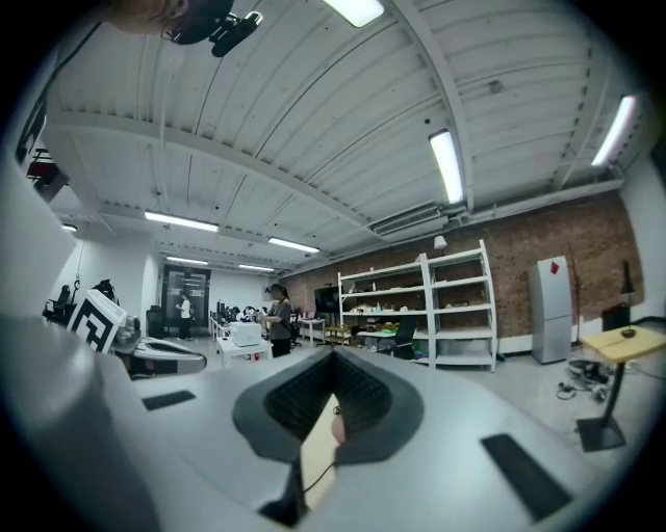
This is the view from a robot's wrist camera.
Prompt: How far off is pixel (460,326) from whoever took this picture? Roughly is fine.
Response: approx. 89 in

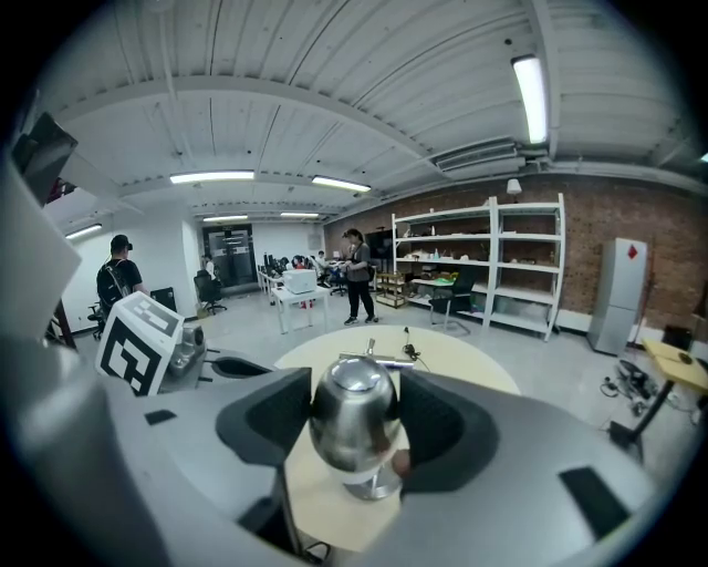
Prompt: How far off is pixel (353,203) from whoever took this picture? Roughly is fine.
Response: approx. 191 in

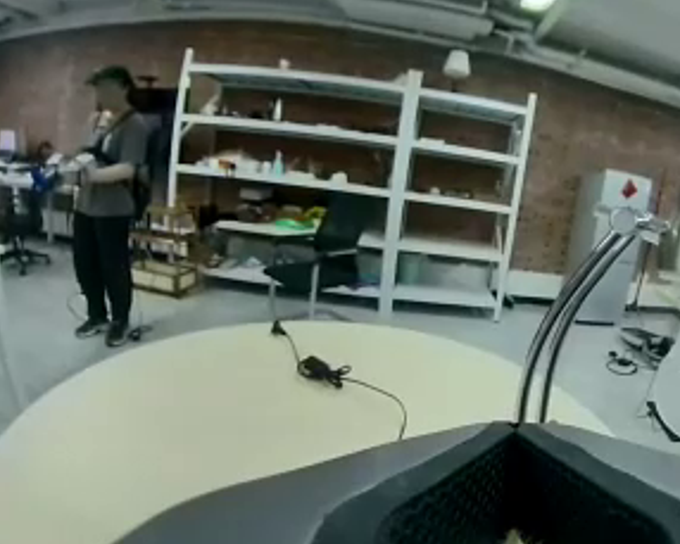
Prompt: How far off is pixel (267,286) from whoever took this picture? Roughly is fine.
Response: approx. 138 in

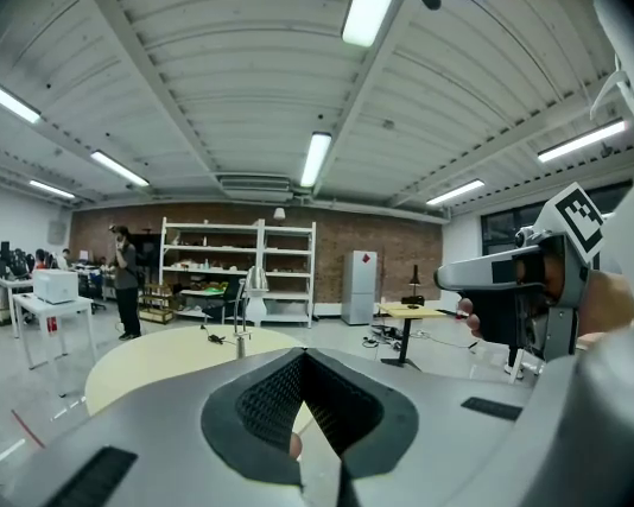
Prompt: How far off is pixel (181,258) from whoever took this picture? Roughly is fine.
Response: approx. 125 in

